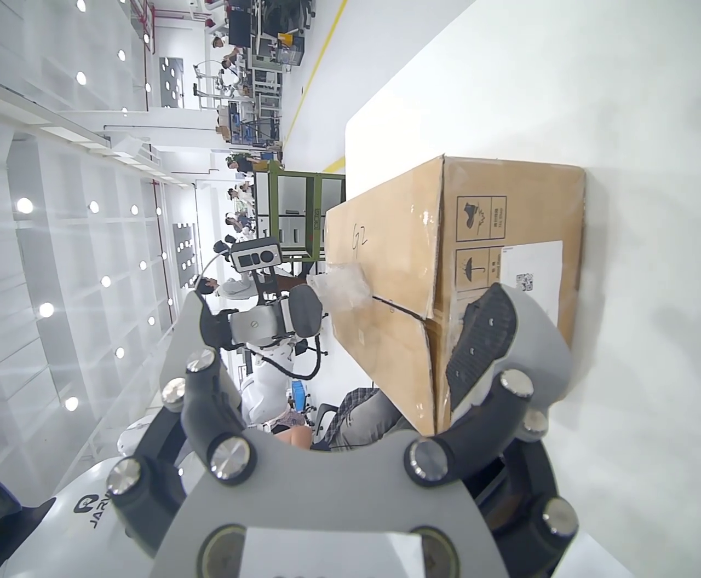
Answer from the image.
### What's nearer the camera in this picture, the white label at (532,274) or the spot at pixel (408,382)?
the white label at (532,274)

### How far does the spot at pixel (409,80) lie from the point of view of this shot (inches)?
18.6 in

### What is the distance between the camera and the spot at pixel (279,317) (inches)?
12.6 in

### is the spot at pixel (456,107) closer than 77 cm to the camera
yes

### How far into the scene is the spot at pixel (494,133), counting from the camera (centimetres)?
31.2 cm

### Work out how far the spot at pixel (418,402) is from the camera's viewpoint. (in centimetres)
24.7 cm

